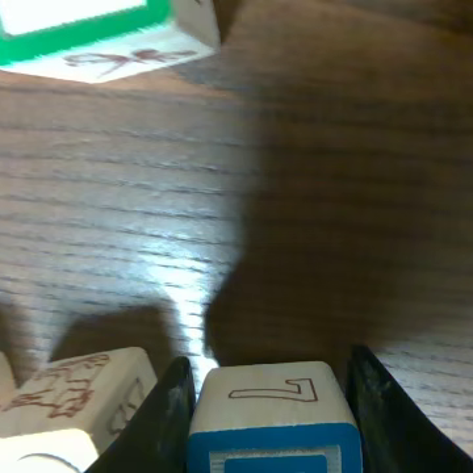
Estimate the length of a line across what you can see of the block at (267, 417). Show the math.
True span ≈ 2.9 cm
Endpoints: (193, 417), (352, 417)
Span in the image = 352 − 193 = 159 px
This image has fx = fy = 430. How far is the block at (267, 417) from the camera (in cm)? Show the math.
Depth = focal length × true span / span in the image = 430 × 2.9 / 159 = 7.8 cm
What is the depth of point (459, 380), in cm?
10.1
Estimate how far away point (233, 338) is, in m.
0.105
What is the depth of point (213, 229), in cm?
9.8
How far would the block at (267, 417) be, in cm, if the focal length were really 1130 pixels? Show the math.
Depth = focal length × true span / span in the image = 1130 × 2.9 / 159 = 20.6 cm
